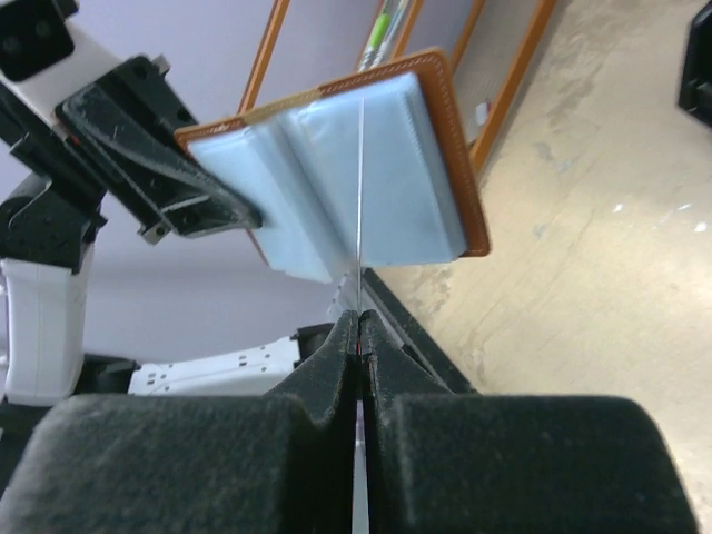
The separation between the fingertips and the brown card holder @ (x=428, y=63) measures 10.6 cm.
